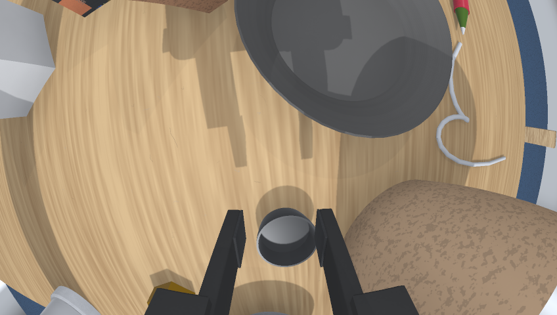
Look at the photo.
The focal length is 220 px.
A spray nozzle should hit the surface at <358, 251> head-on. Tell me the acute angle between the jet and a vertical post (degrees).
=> Around 80°.
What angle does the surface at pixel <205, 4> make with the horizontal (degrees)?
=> Around 90°.
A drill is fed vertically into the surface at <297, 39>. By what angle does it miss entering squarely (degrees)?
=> Around 0°.
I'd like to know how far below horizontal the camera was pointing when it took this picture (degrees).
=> Around 77°.
